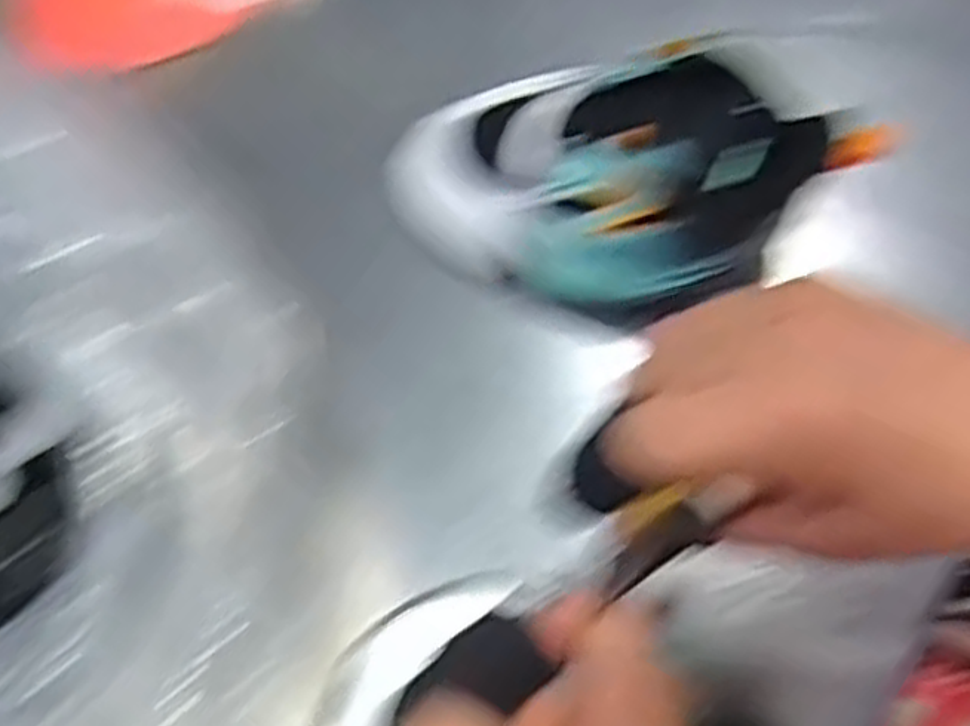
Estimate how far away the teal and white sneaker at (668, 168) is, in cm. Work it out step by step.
Edge pixels: (420, 243), (890, 129)
True size across the line of sight ≈ 20.0 cm
Size in the image = √((890 - 420)² + (243 - 129)²) = 484 px
Focal length ≈ 1080 px
Distance = focal length · true size / size in the image = 1080 · 20.0 / 484 = 44.6 cm
